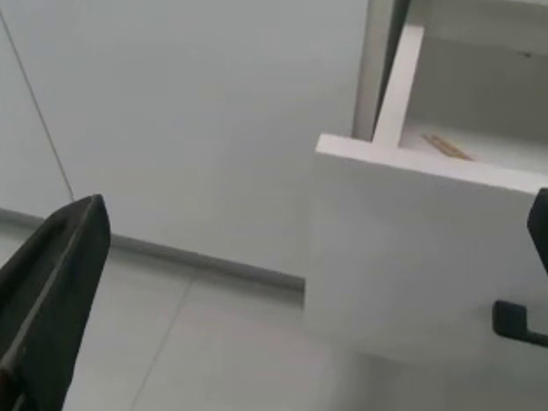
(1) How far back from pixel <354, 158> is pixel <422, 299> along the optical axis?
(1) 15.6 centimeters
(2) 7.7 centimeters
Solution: 2
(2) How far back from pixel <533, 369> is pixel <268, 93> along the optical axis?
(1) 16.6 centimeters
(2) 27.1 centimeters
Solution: 1
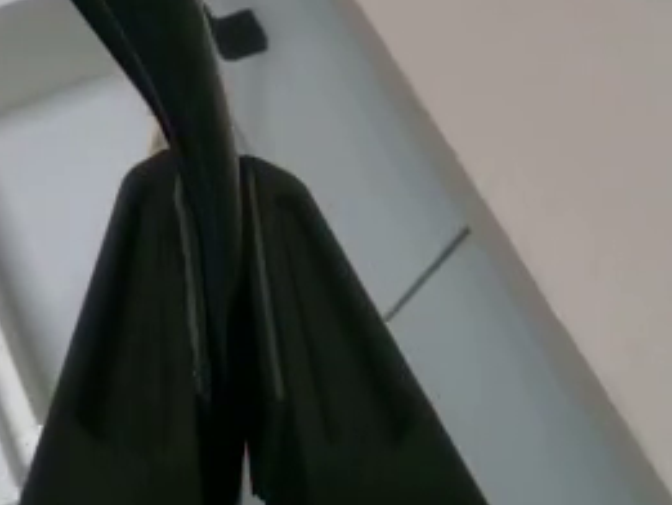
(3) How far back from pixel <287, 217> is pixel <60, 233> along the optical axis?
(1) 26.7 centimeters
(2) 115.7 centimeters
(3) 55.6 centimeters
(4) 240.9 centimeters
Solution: 3
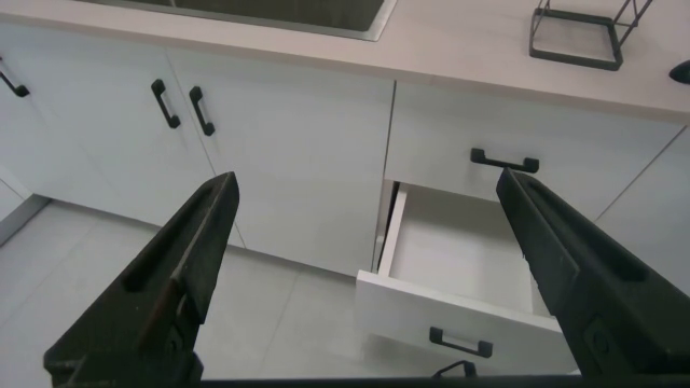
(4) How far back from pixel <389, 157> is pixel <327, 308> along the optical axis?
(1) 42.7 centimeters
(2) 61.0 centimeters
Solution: 1
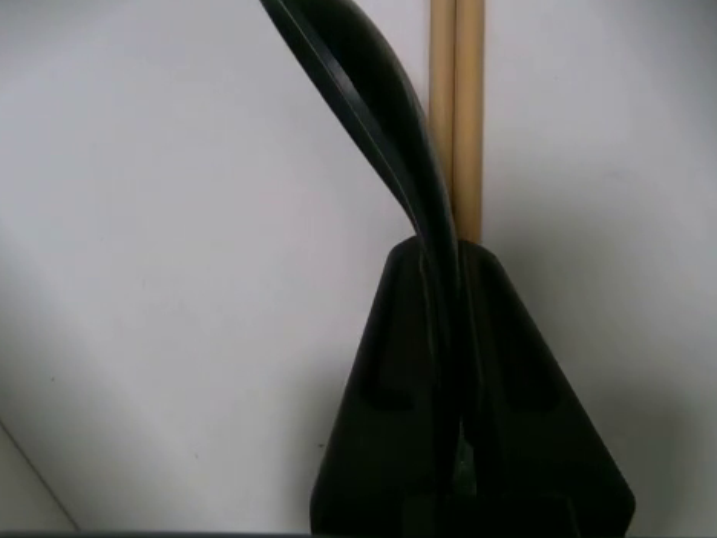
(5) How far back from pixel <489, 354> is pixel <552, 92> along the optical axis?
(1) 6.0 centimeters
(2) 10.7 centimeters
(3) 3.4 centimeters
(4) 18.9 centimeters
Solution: 1
